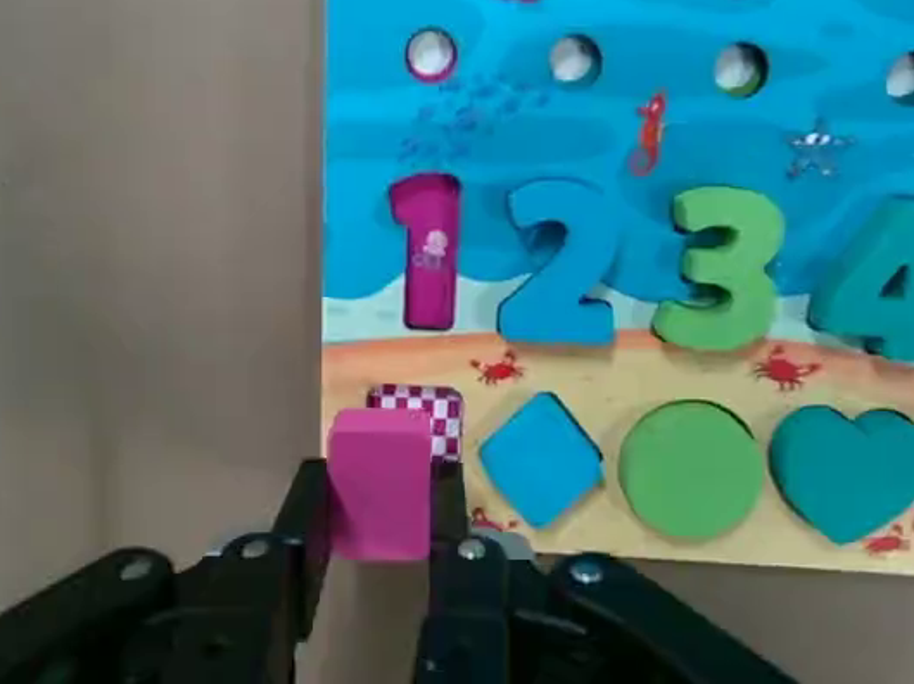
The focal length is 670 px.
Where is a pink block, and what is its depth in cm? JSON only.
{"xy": [379, 449], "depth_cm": 14.3}
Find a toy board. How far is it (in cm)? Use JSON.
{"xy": [648, 97], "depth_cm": 15.3}
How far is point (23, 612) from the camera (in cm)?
9.3
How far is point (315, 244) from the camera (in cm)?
17.1
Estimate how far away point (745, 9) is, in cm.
14.8
